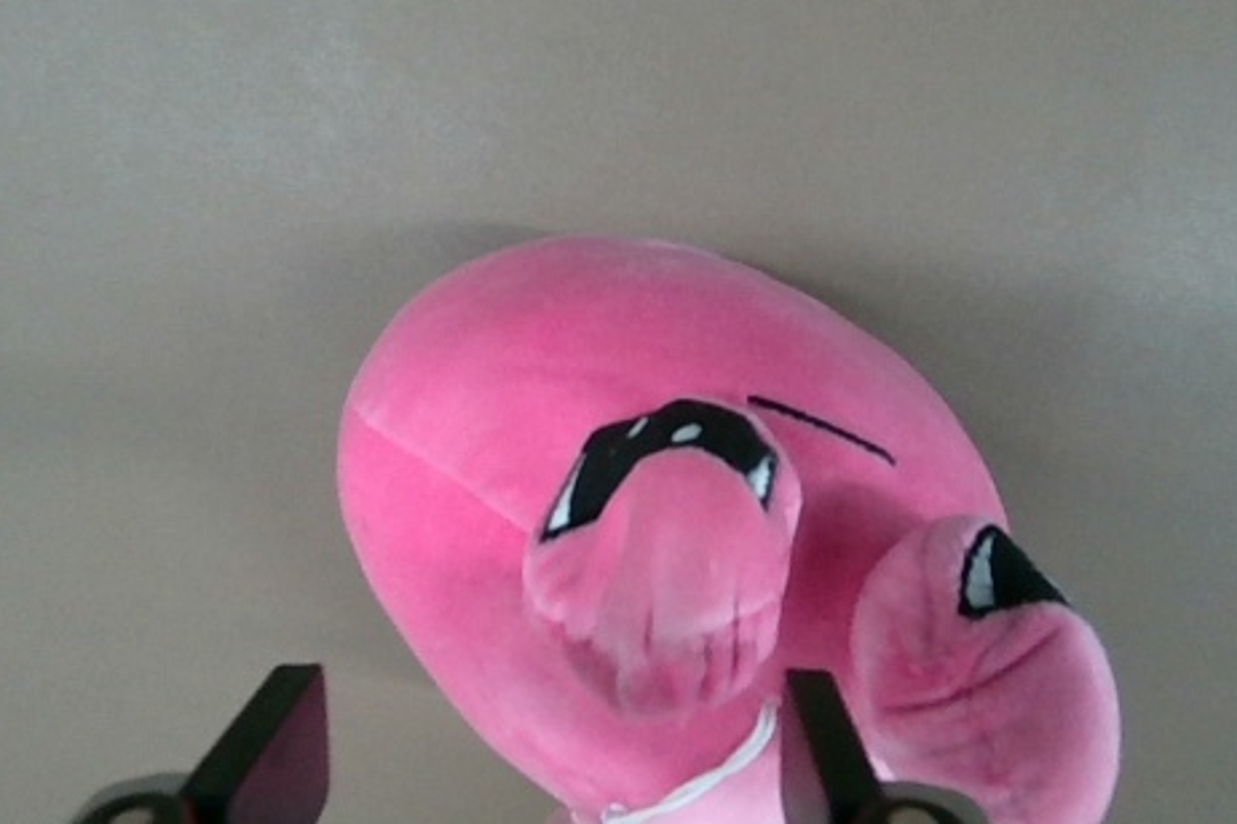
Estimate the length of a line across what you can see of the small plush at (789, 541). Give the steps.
Physical span ≈ 13.2 cm
Edge pixels: (487, 743), (960, 428)
Span in the image = √((960 − 487)² + (743 − 428)²) = 568 px
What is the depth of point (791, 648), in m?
0.199
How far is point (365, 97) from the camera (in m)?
0.327
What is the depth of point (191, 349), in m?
0.337
